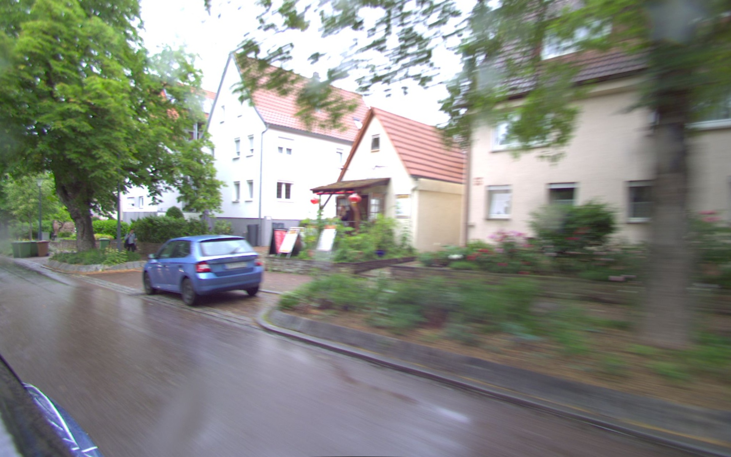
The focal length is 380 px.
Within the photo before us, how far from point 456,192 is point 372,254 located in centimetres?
583

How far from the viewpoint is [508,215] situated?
12.3m

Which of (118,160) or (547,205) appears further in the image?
(118,160)

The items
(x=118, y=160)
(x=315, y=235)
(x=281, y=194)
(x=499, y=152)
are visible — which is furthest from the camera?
(x=281, y=194)

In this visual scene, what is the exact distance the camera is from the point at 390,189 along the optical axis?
14.9 meters

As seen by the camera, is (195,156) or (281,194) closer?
(195,156)

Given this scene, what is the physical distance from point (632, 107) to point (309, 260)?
9.89 metres

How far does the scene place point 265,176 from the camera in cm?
2097

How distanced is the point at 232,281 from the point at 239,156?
56.5 ft

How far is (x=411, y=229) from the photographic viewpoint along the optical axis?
14139 millimetres

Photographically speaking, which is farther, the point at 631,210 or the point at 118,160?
the point at 118,160

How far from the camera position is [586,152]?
35.0 ft

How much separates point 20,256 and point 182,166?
17212 millimetres

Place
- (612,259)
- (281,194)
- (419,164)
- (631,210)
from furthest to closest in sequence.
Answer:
(281,194) > (419,164) > (631,210) > (612,259)

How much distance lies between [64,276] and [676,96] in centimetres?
1829

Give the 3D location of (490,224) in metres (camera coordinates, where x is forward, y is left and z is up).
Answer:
(12.45, -4.27, 0.09)

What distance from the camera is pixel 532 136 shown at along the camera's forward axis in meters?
9.88

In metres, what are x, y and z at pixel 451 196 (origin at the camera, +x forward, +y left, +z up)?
(15.60, -3.76, 1.23)

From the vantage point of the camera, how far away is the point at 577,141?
1077 cm

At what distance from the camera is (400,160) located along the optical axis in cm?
1458

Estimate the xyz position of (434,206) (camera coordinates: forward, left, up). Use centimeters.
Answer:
(1482, -292, 77)

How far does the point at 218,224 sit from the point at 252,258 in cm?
1737

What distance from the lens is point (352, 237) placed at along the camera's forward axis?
14.3 m
